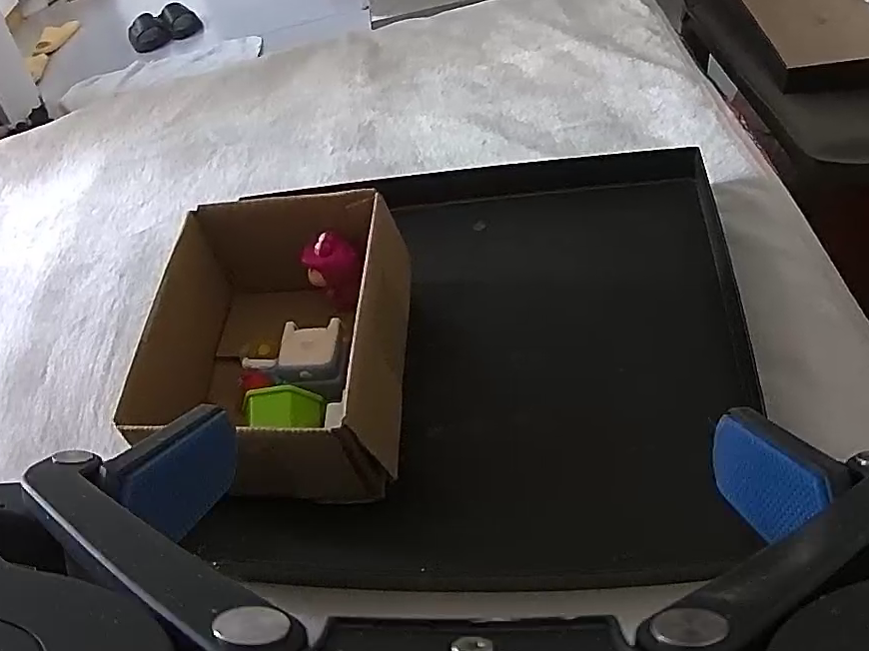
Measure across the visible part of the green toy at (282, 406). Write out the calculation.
Actual size ≈ 4.5 cm
Edge pixels: (245, 406), (325, 406)
Apparent size = 325 − 245 = 80 px
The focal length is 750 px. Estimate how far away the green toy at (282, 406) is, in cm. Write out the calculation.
Depth = focal length × actual size ÷ apparent size = 750 × 4.5 ÷ 80 = 42.2 cm
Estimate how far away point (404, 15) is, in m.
1.673
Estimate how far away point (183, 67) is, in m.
1.759
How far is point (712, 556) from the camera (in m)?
0.341
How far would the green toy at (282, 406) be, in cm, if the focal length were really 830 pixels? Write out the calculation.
Depth = focal length × actual size ÷ apparent size = 830 × 4.5 ÷ 80 = 46.7 cm
